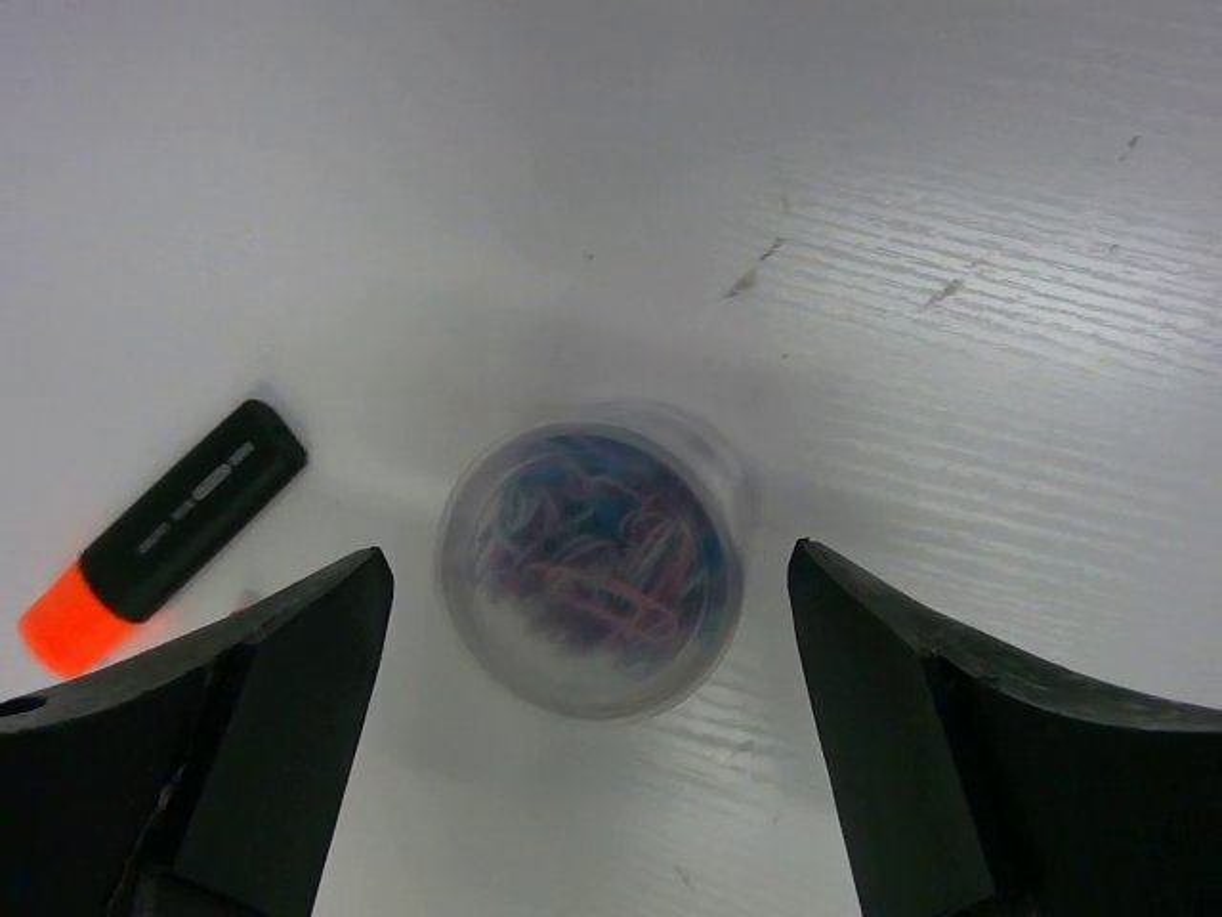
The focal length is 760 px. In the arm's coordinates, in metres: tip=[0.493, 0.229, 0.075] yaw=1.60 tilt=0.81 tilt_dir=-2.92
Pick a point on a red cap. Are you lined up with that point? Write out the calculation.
Red cap: at (69, 629)
Going straight down, the gripper lands at: (627, 528)
Offset right in the picture: about -0.163 m
Offset up in the picture: about -0.031 m
Picture right, in the arm's axes = (cos(yaw), sin(yaw)) = (cos(1.60), sin(1.60)) = (-0.029, 1.000)
Picture up, in the arm's axes = (-sin(yaw), cos(yaw)) = (-1.000, -0.029)
Move = offset right * picture right + offset up * picture up = -0.163 * (-0.029, 1.000) + (-0.031) * (-1.000, -0.029) = (0.036, -0.162) m
Target = tip + move = (0.493, 0.229) + (0.036, -0.162) = (0.529, 0.067) m
Length of the move = sqrt(0.036^2 + (-0.162)^2) = 0.166 m
Lined up (within 0.02 m)? 0.166 >= 0.02, so no
